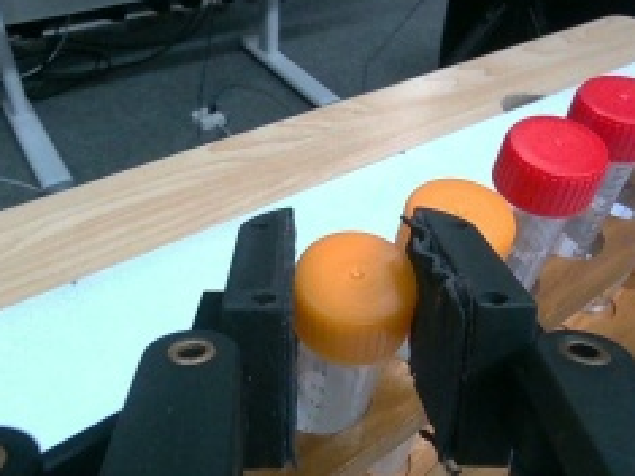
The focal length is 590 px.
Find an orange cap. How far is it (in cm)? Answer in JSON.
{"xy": [355, 282], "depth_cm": 8.9}
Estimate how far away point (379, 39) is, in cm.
196.6
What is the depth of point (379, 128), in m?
0.41
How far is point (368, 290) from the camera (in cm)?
8.9
